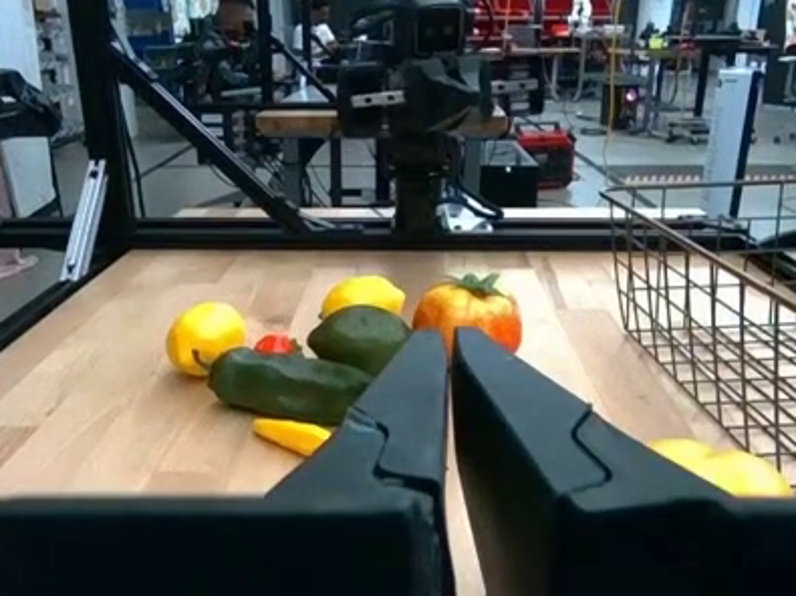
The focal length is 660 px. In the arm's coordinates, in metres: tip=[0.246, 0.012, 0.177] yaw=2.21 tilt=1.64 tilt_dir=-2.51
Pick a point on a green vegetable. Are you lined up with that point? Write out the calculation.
Green vegetable: pixel (357, 337)
Spot straight below the gripper: below the picture
Error right in the picture ~ -0.021 m
Error up in the picture ~ 0.330 m
Picture right, in the arm's axes = (cos(yaw), sin(yaw)) = (cos(2.21), sin(2.21)) = (-0.597, 0.803)
Picture up, in the arm's axes = (-sin(yaw), cos(yaw)) = (-0.803, -0.597)
Move = error right * picture right + error up * picture up = -0.021 * (-0.597, 0.803) + 0.330 * (-0.803, -0.597) = (-0.252, -0.214) m
Target = tip + move = (0.246, 0.012) + (-0.252, -0.214) = (-0.006, -0.202) m
Length of the move = sqrt((-0.252)**2 + (-0.214)**2) = 0.331 m
Lined up (within 0.02 m)? 0.331 >= 0.02, so no
